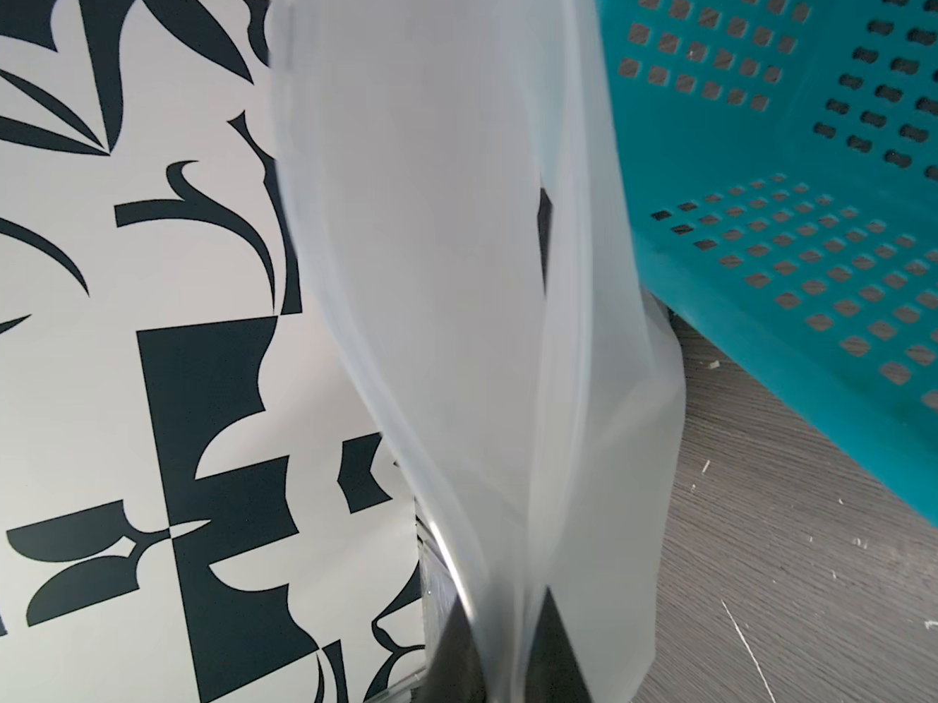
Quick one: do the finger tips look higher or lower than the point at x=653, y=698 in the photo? higher
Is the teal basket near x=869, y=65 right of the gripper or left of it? right
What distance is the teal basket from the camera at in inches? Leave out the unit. 7.3
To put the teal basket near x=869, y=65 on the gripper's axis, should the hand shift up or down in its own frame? up
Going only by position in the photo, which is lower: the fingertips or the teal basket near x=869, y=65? the fingertips
